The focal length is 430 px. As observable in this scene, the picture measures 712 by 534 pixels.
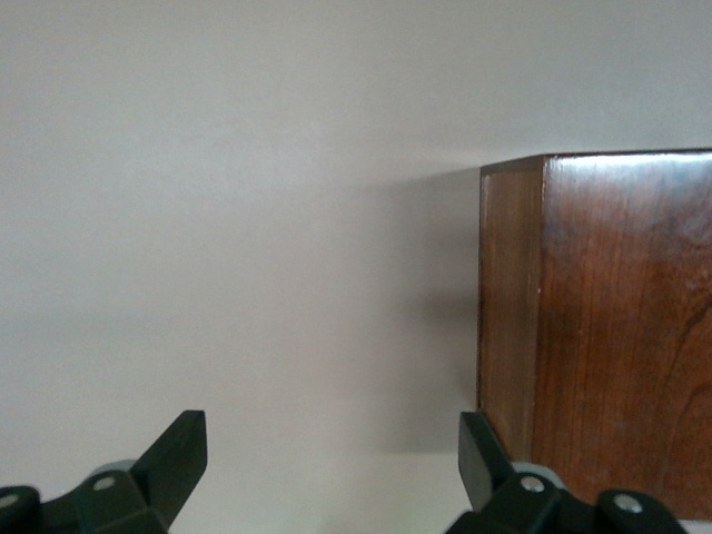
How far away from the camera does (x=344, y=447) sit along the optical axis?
63.9 centimetres

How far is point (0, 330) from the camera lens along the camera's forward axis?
24.48 inches

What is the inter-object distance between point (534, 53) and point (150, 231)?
1.812 ft

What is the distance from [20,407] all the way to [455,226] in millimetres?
693

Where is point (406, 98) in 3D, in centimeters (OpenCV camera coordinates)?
(6.0, -22.1, 54.7)

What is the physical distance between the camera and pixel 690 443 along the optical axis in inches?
15.37

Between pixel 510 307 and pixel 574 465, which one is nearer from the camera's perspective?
pixel 574 465

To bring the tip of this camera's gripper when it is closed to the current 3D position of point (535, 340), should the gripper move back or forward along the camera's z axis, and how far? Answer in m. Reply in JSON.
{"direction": "forward", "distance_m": 0.216}

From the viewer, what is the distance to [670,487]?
1.311 feet

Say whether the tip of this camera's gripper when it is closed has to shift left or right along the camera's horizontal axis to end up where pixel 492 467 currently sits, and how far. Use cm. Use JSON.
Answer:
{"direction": "right", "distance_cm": 4.6}

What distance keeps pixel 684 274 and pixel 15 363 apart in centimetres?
83.9

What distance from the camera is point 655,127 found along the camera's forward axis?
0.542m

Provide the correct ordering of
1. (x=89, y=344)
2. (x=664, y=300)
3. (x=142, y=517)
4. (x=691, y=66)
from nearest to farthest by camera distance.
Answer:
1. (x=142, y=517)
2. (x=664, y=300)
3. (x=691, y=66)
4. (x=89, y=344)

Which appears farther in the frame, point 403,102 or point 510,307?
point 403,102

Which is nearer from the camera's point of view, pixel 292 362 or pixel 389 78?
pixel 389 78

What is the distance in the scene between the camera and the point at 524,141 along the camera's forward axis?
0.551 m

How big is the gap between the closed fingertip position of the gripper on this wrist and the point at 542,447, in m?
0.310

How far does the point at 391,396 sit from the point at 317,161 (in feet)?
1.128

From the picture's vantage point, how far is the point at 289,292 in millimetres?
599

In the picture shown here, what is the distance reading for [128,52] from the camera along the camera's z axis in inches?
21.63

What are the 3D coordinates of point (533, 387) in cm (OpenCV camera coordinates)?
(15.7, 10.5, 38.7)

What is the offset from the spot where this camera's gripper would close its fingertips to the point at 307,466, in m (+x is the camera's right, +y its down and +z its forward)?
(-0.068, 0.231, 0.483)

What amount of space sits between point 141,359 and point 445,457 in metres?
0.468

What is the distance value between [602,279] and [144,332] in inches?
22.82

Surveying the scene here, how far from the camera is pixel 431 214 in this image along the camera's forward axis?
1.877ft

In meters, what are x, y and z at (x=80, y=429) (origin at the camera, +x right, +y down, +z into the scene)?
(-0.422, 0.239, 0.647)

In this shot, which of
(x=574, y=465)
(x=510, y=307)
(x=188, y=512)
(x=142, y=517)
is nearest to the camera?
(x=142, y=517)
